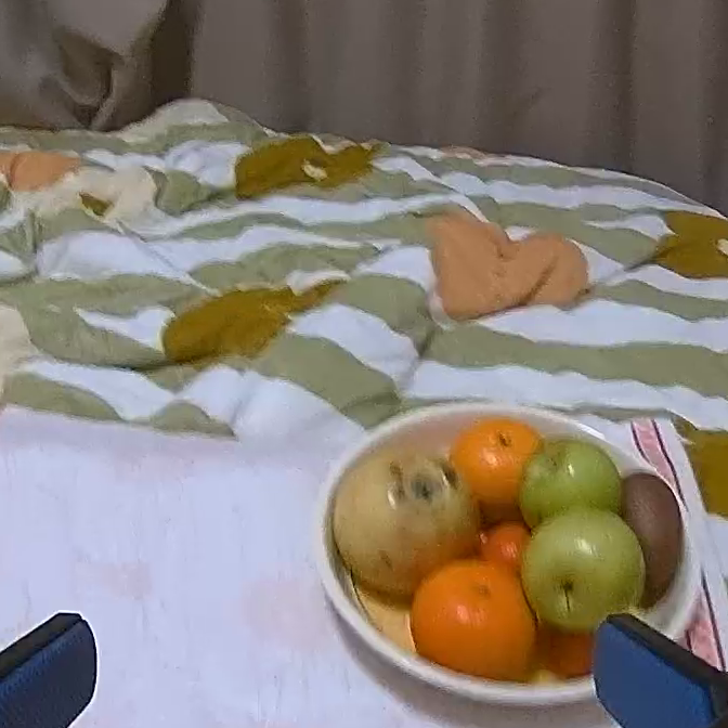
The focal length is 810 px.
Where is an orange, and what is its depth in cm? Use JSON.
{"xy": [475, 623], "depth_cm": 34.4}
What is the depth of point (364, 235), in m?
1.08
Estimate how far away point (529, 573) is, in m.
0.34
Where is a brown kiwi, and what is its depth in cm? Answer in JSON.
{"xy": [649, 505], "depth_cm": 38.7}
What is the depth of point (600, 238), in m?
1.06
